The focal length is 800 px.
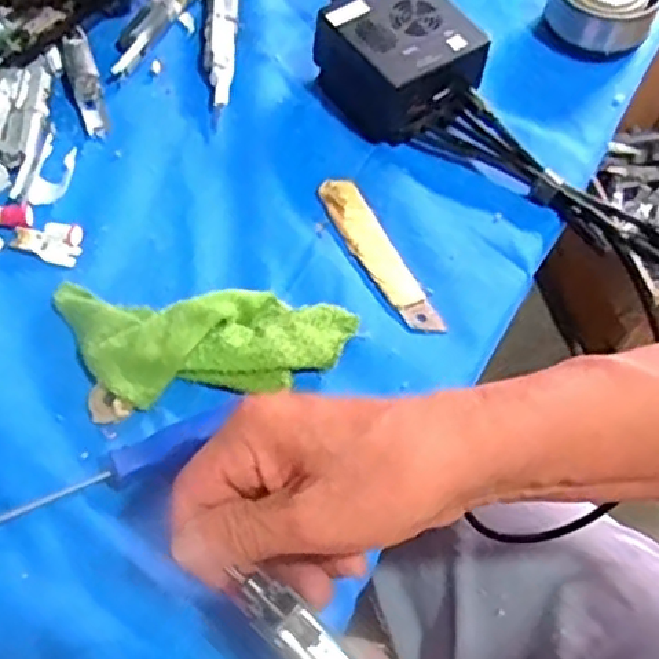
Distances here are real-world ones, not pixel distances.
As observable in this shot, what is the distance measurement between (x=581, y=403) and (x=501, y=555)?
0.230 meters

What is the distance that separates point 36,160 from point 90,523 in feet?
0.730

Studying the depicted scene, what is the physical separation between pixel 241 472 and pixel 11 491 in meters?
0.136

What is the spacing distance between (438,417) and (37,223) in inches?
10.86

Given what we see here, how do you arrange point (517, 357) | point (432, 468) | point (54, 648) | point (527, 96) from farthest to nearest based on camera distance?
point (517, 357)
point (527, 96)
point (54, 648)
point (432, 468)

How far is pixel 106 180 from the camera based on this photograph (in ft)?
1.534

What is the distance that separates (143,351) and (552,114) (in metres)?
0.300

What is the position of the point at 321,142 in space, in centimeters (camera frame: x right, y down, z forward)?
(-0.6, -11.1, 49.5)

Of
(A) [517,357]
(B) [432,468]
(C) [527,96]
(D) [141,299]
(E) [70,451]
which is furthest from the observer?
(A) [517,357]

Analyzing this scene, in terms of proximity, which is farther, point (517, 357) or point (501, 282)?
point (517, 357)

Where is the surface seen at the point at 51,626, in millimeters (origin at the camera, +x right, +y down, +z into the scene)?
(-121, 130, 333)

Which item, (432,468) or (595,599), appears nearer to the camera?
(432,468)

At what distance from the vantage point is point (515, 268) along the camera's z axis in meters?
0.454

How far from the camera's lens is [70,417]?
38.6 centimetres

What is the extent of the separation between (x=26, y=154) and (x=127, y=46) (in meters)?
0.108

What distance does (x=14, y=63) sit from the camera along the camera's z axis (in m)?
0.491

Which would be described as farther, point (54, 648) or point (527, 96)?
point (527, 96)

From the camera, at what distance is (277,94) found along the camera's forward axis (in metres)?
0.513

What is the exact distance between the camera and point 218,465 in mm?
300

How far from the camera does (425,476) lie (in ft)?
0.932

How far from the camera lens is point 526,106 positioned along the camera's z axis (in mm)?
530

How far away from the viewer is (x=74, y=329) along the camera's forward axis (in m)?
0.406

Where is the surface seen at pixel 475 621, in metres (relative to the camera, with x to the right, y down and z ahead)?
(0.089, 0.177, 0.482)
